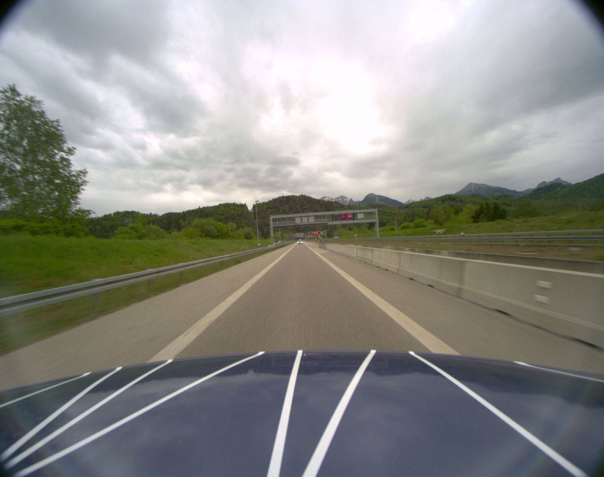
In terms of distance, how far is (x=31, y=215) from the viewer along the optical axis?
1644 cm

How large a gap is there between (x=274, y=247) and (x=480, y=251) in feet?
112

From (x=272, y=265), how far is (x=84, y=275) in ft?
30.4

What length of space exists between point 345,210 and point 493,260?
5610cm

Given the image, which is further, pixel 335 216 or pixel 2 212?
pixel 335 216

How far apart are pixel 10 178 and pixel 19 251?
32.2ft

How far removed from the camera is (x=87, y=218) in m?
18.8

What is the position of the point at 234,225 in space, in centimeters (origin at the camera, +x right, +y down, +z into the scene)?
(-1815, -342, 5827)

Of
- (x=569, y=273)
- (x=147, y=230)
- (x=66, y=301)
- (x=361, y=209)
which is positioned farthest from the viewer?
(x=361, y=209)

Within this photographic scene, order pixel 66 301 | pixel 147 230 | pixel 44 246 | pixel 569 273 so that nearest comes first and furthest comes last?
pixel 66 301 → pixel 569 273 → pixel 44 246 → pixel 147 230

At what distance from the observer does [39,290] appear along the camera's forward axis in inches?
295

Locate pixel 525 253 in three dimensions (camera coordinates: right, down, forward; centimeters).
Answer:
(742, 50, 724)

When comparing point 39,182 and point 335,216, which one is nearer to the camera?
point 39,182

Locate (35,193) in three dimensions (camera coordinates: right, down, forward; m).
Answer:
(-18.58, -3.14, 15.01)

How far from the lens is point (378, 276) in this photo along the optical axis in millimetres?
9142

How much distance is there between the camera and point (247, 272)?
39.1 ft

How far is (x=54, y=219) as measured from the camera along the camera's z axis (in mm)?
15032

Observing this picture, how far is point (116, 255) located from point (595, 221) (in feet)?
127

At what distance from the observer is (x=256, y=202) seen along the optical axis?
48.4 m

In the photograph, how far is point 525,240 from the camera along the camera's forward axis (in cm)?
1891

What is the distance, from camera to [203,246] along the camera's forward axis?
2516 cm

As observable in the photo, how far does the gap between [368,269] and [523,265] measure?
6.07 meters

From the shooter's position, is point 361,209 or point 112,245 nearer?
point 112,245
